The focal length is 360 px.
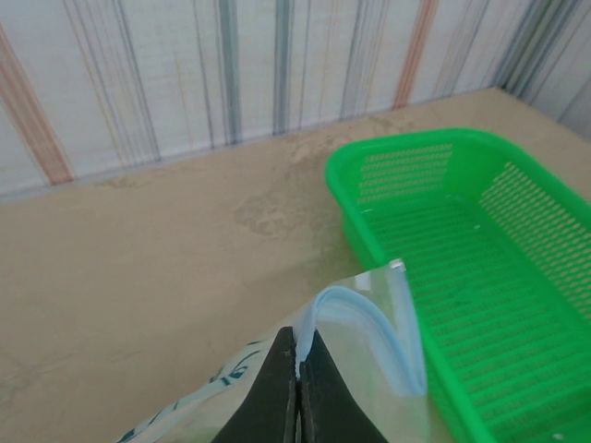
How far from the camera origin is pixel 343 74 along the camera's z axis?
0.61 m

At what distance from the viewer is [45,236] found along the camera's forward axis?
0.43 m

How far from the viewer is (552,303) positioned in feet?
1.33

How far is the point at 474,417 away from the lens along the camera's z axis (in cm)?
23.7

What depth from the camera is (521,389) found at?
0.34m

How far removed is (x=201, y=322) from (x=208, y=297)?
2.9 cm

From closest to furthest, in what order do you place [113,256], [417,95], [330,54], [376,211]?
1. [113,256]
2. [376,211]
3. [330,54]
4. [417,95]

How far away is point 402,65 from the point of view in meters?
0.66

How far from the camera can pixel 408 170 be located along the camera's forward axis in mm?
471

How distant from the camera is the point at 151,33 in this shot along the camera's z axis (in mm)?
444

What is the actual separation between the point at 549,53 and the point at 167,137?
0.77 metres

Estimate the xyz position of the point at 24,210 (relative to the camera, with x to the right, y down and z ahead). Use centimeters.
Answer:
(-34.4, -1.1, 45.7)

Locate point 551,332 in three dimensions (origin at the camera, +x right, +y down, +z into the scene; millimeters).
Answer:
(280, 123, 384)

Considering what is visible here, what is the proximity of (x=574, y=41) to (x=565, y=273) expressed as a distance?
547 mm

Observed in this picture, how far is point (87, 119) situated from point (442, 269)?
499 millimetres

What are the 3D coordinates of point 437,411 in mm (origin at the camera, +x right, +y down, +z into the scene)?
(130, 172, 320)

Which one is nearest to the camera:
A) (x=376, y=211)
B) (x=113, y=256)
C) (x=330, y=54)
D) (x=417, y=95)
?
(x=113, y=256)

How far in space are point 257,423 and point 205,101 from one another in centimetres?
53.9

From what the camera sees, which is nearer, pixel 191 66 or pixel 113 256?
pixel 113 256

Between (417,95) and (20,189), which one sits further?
(417,95)

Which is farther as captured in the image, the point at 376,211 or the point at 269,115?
the point at 269,115

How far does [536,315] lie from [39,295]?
1.787 ft

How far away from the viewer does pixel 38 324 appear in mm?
358
